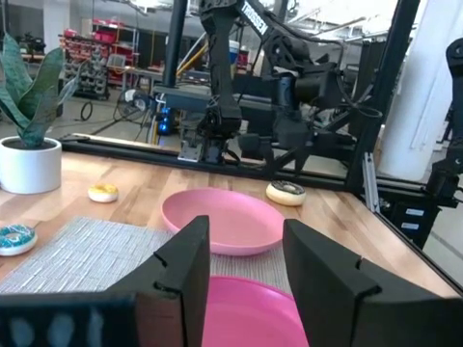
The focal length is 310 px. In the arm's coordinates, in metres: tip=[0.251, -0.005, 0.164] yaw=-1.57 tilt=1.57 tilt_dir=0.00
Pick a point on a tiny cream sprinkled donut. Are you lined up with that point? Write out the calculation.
Tiny cream sprinkled donut: at (102, 193)
Going straight down, the gripper lands: below the image
Offset right in the image ≈ -0.175 m
Offset up in the image ≈ 0.347 m
Image right, in the arm's axes = (cos(yaw), sin(yaw)) = (cos(-1.57), sin(-1.57)) = (0.001, -1.000)
Image up, in the arm's axes = (-sin(yaw), cos(yaw)) = (1.000, 0.001)
Move = offset right × image right + offset up × image up = -0.175 × (0.001, -1.000) + 0.347 × (1.000, 0.001) = (0.347, 0.175) m
Target = tip + move = (0.251, -0.005) + (0.347, 0.175) = (0.598, 0.170) m
Distance to move = √(0.347² + 0.175²) = 0.389 m
Lined up (within 0.02 m)? 0.389 ≥ 0.02, so no
